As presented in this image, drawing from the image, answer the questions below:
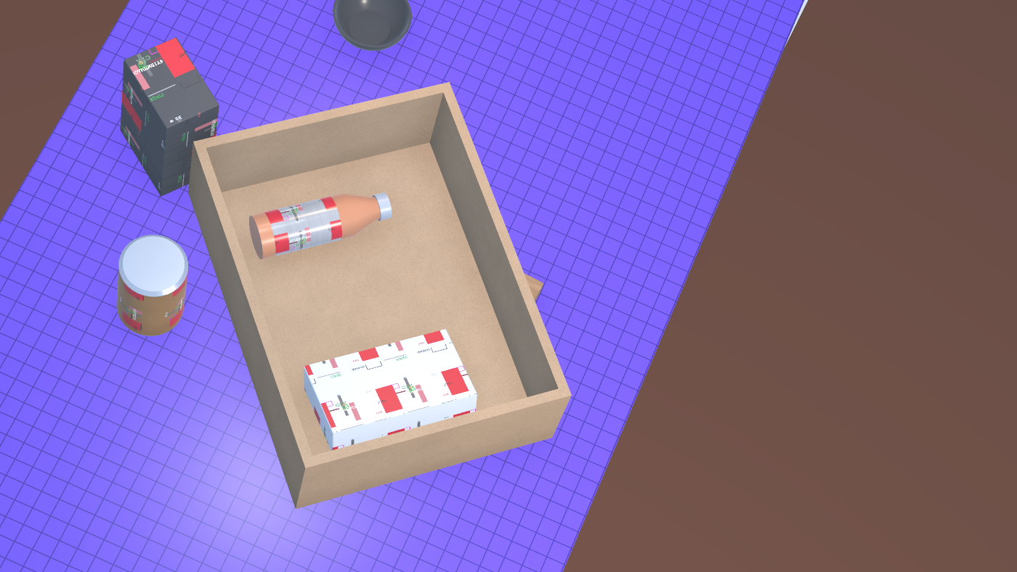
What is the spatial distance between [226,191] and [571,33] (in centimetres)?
47.5

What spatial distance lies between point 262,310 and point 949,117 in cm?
174.0

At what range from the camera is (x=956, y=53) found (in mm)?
4297

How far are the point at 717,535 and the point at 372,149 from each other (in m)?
1.15

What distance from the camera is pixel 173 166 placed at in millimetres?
2847

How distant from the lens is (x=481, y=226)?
9.401 ft

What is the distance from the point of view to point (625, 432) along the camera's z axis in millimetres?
3894

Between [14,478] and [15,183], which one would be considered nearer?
[14,478]

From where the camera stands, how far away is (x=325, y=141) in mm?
2885

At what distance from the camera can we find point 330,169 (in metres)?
2.94

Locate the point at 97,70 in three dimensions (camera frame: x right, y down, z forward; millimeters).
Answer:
(-475, -249, 2955)

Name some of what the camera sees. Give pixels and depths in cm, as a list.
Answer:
- box (165, 112): 276.4 cm
- can (152, 284): 272.7 cm

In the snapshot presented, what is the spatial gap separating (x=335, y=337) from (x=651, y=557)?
3.600 feet

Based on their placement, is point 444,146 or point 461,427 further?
point 444,146

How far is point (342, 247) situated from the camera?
114.29 inches

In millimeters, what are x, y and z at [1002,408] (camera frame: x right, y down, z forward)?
(776, 192, 4016)

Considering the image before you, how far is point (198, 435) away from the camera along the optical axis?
9.119ft

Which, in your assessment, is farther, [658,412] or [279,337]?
[658,412]
